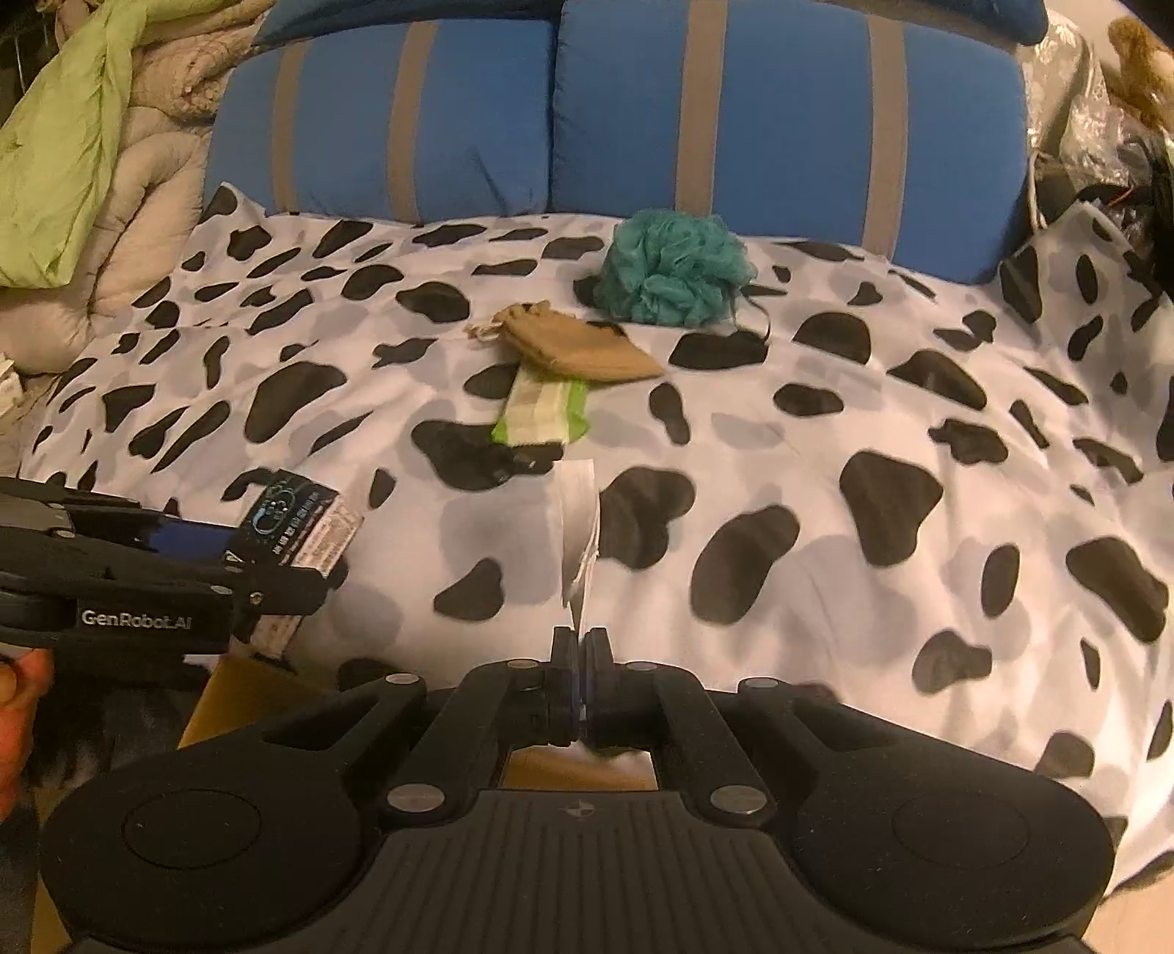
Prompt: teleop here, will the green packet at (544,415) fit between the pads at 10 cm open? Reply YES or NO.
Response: YES

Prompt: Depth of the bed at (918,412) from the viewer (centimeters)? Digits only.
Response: 34.5

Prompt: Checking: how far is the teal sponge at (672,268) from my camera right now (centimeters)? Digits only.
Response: 40.6

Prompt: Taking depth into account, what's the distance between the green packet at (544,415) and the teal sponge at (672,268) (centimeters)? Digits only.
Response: 17.4

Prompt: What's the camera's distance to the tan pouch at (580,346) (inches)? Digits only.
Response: 14.5

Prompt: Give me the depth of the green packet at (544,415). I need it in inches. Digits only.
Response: 13.7

